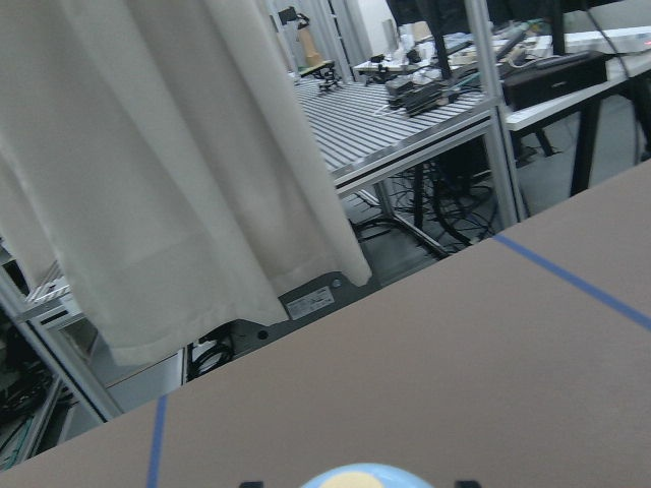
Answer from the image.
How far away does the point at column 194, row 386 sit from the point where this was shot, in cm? 50.0 centimetres
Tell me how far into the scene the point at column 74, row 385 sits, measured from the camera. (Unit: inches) 44.1 inches
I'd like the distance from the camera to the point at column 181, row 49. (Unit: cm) 92.9 centimetres
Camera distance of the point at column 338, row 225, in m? 1.029 metres
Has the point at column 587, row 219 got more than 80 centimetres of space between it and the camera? No
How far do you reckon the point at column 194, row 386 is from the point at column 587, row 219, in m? 0.448 metres
